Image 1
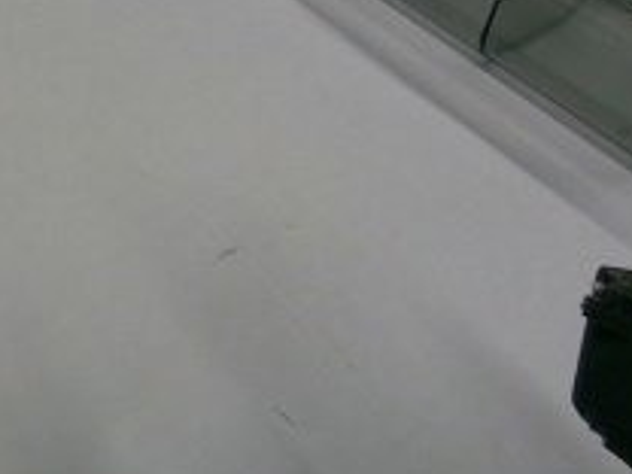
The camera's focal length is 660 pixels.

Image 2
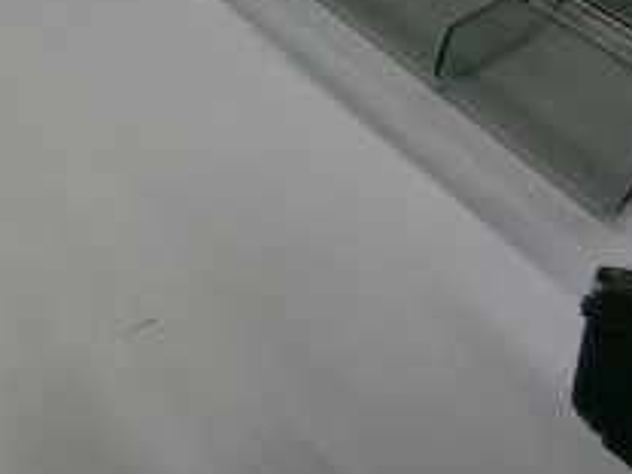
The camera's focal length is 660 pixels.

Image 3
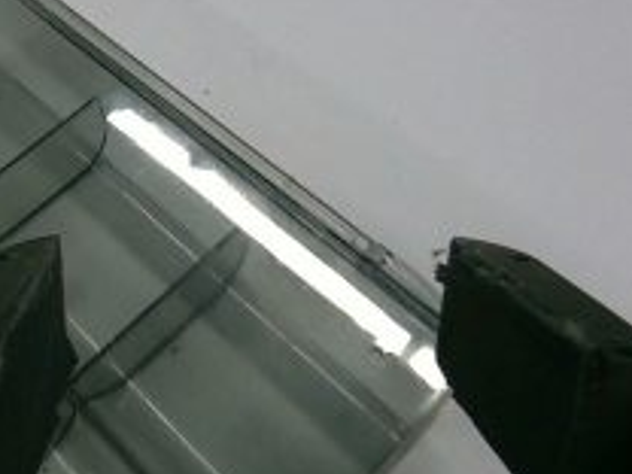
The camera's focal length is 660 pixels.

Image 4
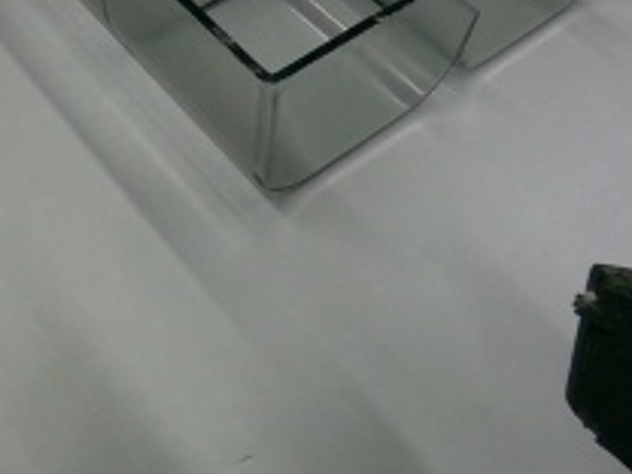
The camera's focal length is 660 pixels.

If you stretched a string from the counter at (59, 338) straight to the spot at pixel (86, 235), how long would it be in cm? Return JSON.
{"answer_cm": 2.5}
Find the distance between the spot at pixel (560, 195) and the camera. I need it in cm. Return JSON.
{"answer_cm": 16.4}
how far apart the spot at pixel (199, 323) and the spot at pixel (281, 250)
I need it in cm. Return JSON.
{"answer_cm": 2.5}
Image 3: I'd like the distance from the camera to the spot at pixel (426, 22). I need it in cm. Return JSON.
{"answer_cm": 23.5}
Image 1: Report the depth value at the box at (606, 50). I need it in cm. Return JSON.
{"answer_cm": 19.1}
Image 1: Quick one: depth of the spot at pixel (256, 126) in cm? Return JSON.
{"answer_cm": 20.0}
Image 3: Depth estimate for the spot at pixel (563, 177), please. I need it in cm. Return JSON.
{"answer_cm": 20.8}
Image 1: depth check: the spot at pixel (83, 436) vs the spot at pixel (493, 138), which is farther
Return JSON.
{"answer": "spot at pixel (493, 138)"}
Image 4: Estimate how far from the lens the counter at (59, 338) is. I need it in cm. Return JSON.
{"answer_cm": 13.2}
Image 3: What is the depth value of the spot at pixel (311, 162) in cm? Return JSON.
{"answer_cm": 20.5}
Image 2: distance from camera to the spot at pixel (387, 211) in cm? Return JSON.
{"answer_cm": 18.1}
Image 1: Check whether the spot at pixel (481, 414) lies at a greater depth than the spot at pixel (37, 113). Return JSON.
{"answer": false}
